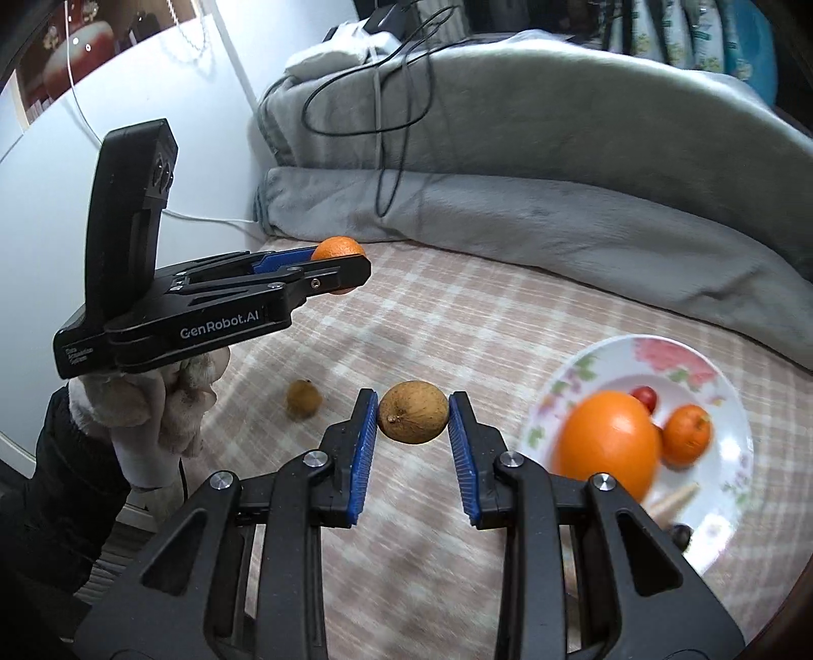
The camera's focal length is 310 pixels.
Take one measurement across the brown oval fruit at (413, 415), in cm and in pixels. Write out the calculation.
Physical size ~ 2.5 cm
Endpoints: (413, 380), (413, 444)
Size in the image = 444 - 380 = 64 px
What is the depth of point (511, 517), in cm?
6.0
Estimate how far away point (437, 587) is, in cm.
13.8
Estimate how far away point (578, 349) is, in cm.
22.0
